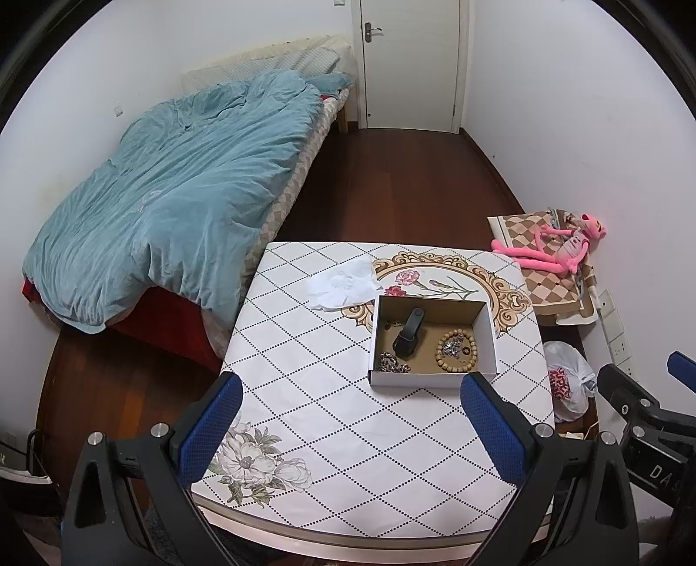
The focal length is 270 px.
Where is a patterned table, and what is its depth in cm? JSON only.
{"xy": [330, 417], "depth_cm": 35.8}
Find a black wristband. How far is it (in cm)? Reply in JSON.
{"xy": [407, 335], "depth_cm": 37.8}
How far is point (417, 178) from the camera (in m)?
1.51
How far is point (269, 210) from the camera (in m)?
0.64
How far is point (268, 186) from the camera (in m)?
0.60
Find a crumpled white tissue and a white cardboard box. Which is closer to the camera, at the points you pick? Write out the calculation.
Crumpled white tissue: at (342, 283), depth ≈ 48.9 cm
White cardboard box: at (417, 379), depth ≈ 33.6 cm
Depths: 33.6 < 48.9
Answer: white cardboard box
